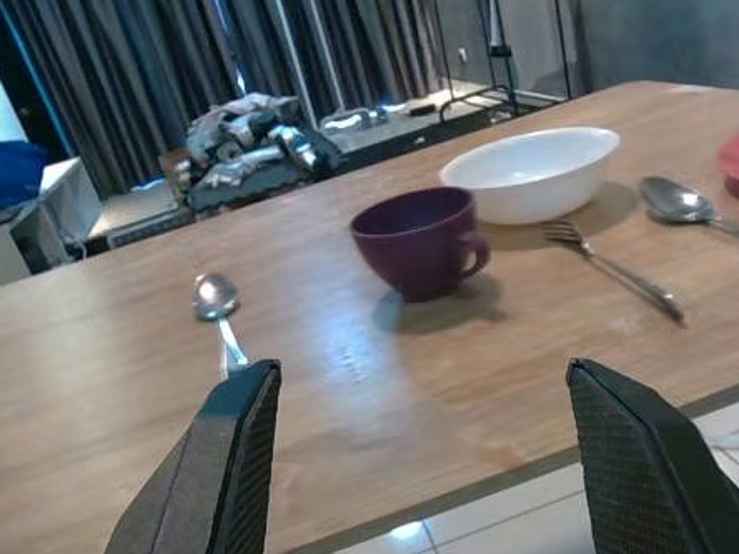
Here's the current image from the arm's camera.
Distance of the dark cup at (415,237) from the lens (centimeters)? 45.2 cm
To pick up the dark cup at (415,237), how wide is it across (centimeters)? 7.6 cm
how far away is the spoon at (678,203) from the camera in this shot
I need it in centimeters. 49.5 cm
